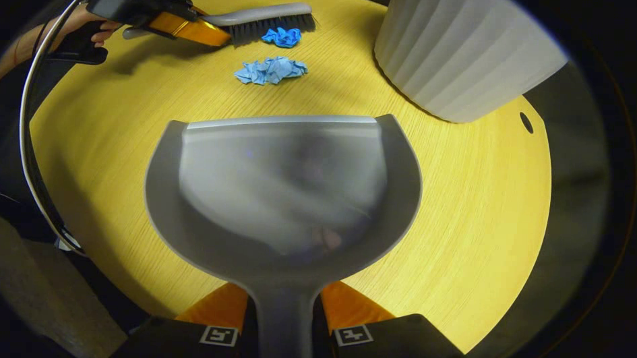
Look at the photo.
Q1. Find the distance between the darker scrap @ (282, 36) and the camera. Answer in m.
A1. about 0.232m

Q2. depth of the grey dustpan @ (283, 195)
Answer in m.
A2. about 0.172m

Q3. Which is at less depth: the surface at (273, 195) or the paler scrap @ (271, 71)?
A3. the surface at (273, 195)

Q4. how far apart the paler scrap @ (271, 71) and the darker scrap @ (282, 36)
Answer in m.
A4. about 0.085m

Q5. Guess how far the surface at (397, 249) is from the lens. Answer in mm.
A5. about 190mm

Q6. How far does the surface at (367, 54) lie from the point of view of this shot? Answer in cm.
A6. about 25.9cm

